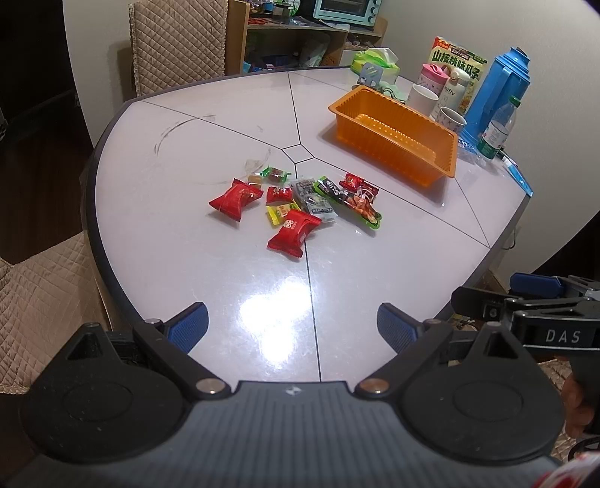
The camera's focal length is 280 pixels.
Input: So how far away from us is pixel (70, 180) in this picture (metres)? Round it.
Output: 1.26 m
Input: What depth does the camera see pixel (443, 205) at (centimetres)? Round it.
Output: 50 cm
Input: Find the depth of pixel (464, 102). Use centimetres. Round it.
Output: 77 cm
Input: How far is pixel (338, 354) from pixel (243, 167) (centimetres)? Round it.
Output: 33 cm
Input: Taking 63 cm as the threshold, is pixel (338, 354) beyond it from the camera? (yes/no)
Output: no
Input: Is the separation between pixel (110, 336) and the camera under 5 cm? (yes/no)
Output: no
